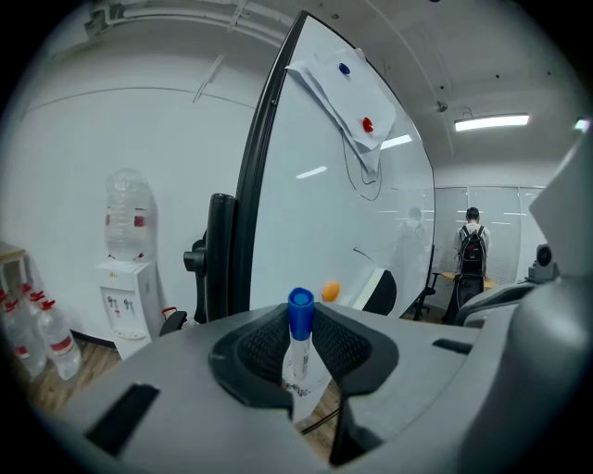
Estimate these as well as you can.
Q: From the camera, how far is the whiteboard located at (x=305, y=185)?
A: 5.9 inches
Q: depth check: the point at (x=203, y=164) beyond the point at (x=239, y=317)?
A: yep
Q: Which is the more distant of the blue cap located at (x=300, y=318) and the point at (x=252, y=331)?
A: the blue cap located at (x=300, y=318)
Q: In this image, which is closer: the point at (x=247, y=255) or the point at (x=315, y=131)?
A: the point at (x=247, y=255)
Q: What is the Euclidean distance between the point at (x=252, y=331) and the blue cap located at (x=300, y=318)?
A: 1.8 inches
